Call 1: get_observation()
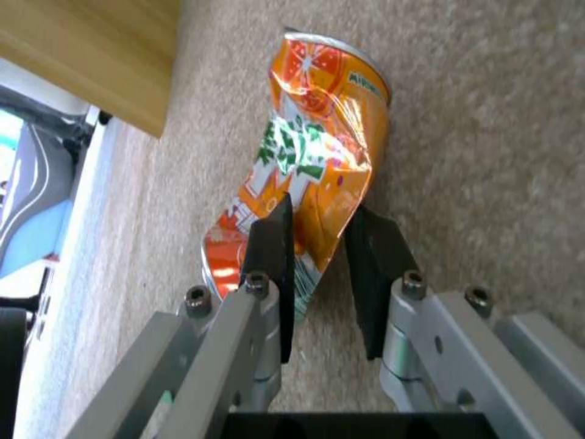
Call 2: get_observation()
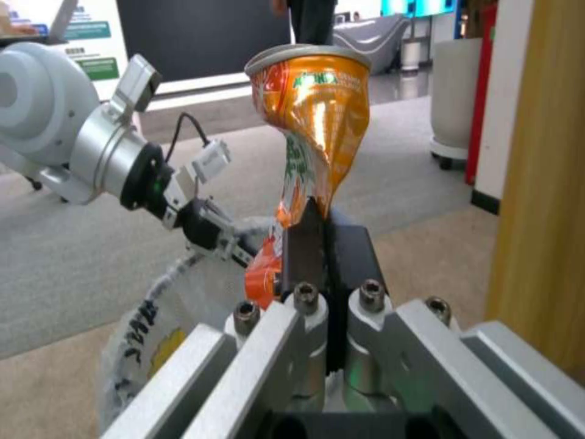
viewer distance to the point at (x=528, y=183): 42 centimeters
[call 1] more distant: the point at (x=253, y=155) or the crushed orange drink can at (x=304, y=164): the point at (x=253, y=155)
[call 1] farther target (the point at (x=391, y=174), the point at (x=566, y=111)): the point at (x=391, y=174)
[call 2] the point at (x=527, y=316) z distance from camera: 51 centimeters
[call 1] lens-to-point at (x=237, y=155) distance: 26 centimeters
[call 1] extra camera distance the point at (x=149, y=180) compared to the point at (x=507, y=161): 41 centimeters
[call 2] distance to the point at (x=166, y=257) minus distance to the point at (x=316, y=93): 100 centimeters
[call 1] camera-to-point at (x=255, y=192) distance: 14 centimeters
